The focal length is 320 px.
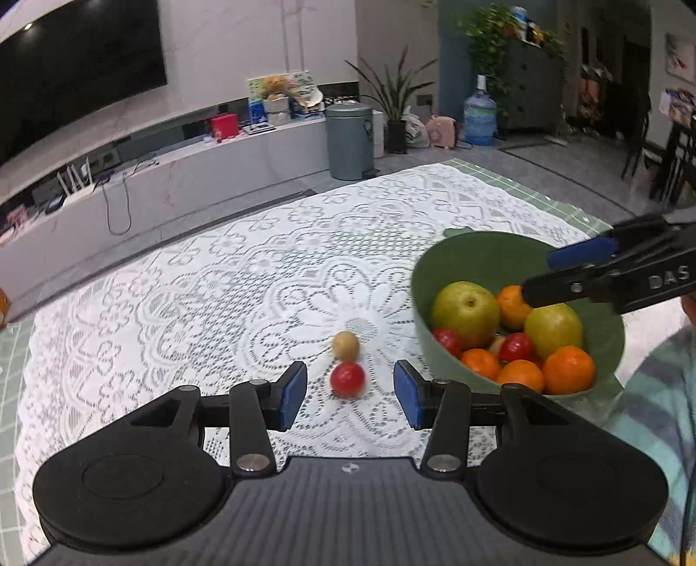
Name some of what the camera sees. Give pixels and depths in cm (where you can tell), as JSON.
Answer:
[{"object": "green checked mat", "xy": [557, 207], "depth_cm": 53.4}, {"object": "green bowl", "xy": [470, 257], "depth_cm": 31.5}, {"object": "small red fruit", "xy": [347, 379], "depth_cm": 25.8}, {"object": "lace tablecloth", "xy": [218, 279]}, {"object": "small tan round fruit", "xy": [346, 345], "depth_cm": 28.8}]

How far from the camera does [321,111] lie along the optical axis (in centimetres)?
170.1

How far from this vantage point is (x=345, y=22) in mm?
1532

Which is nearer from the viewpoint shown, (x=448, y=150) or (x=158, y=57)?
(x=158, y=57)

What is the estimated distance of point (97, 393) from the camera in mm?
263

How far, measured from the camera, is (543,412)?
0.076 m

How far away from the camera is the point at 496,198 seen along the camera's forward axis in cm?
55.5

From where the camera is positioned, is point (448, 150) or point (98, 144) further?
point (448, 150)

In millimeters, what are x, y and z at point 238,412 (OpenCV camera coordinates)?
(-31, 34, 82)

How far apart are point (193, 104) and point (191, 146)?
0.246 m

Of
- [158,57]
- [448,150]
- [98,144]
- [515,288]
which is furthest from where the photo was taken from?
[448,150]

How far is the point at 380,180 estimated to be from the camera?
2.048ft

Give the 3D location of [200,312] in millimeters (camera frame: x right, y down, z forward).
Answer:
(-176, 26, 357)

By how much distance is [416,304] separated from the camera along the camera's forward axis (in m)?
0.235

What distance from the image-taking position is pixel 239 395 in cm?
9.3

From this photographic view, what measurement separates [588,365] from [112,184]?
174.9 centimetres

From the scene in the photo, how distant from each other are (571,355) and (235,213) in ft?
4.987

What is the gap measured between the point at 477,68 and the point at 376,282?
2.762 meters
